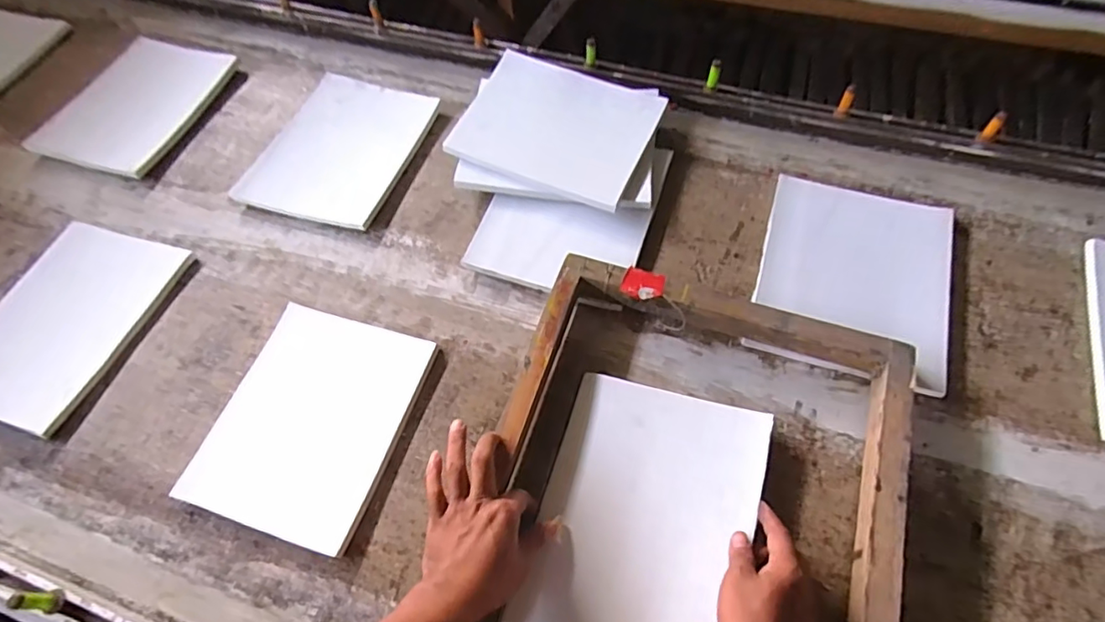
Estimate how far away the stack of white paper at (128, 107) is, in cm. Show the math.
Opposite edges: (22, 144), (236, 57)
Real size ~ 36.8 cm
Apparent size = sqrt((236 - 22)**2 + (144 - 57)**2) = 231 px
Focal length ~ 570 px
Depth = focal length * real size / apparent size = 570 * 36.8 / 231 = 90.8 cm
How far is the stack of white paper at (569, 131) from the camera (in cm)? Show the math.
Opposite edges: (459, 117), (650, 168)
Real size ~ 28.4 cm
Apparent size = sqrt((650 - 459)**2 + (168 - 117)**2) = 198 px
Depth = focal length * real size / apparent size = 570 * 28.4 / 198 = 81.8 cm
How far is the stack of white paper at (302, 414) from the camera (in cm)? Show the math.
Opposite edges: (350, 320), (255, 530)
Real size ~ 26.7 cm
Apparent size = sqrt((350 - 255)**2 + (530 - 320)**2) = 230 px
Depth = focal length * real size / apparent size = 570 * 26.7 / 230 = 66.2 cm
